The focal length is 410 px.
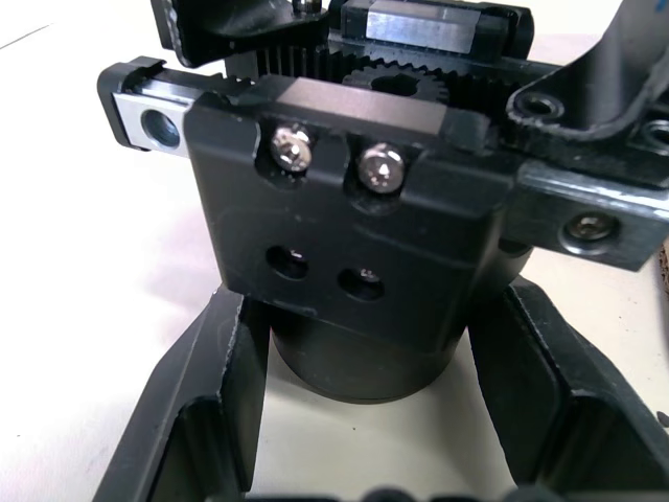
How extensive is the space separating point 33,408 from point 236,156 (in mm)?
78

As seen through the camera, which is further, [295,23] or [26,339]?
[26,339]

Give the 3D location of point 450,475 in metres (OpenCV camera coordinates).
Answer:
(0.023, 0.045, 0.081)

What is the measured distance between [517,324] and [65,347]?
0.098 meters

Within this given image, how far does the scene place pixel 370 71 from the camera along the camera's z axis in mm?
64

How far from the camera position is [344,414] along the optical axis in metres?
0.088

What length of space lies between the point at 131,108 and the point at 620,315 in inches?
4.73

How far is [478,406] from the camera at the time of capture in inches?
3.56

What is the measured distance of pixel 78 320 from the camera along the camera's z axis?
10.1cm

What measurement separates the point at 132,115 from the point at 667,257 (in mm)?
139

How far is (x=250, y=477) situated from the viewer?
0.069 meters

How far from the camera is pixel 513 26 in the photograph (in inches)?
2.54

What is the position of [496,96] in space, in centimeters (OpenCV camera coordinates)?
(2.5, -2.3, 6.4)

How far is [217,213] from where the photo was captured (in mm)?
57

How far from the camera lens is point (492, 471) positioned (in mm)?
82

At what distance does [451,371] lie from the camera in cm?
9.6

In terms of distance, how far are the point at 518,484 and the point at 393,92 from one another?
6.8 centimetres

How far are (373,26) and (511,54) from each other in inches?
0.91

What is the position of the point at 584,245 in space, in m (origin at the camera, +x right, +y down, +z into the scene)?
(0.033, 0.000, 0.053)

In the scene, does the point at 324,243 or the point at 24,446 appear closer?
the point at 324,243

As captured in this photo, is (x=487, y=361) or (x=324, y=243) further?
(x=487, y=361)
